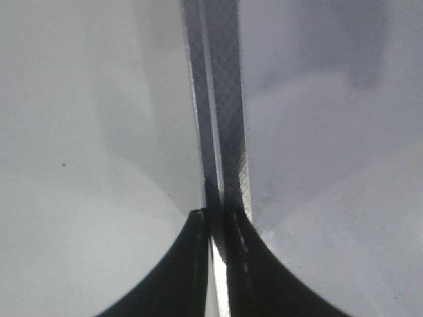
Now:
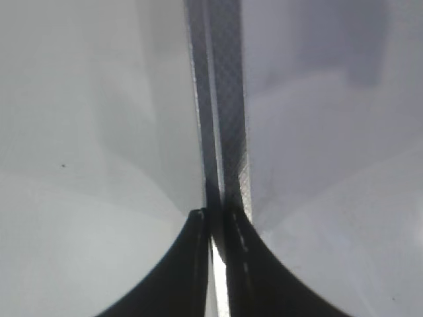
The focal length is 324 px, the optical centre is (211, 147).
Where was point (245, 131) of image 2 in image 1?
[243, 131]
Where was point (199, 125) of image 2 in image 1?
[197, 125]
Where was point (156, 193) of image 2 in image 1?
[156, 192]
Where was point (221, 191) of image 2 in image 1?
[221, 191]
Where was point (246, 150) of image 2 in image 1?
[244, 149]
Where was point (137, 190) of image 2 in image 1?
[136, 189]
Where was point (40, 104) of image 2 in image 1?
[40, 105]
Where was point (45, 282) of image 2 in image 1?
[47, 280]
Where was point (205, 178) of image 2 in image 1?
[205, 179]
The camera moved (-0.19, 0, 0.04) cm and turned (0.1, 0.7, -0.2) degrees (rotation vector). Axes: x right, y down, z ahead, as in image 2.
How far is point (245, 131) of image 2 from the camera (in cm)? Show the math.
Same point in image 1: (243, 131)
Lens distortion: small
Without the rotation = (243, 131) rotated by (-0.1, -0.7, 0.2) degrees = (239, 132)
Shift in x = 239 − 245 = -6 px, too small to triangulate
Depth by eye ≈ 10.8 cm
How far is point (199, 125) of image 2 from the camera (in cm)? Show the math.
Same point in image 1: (197, 125)
Lens distortion: small
Without the rotation = (197, 125) rotated by (-0.1, -0.7, 0.2) degrees = (193, 125)
Shift in x = 193 − 199 = -6 px, too small to triangulate
Depth by eye ≈ 11.0 cm
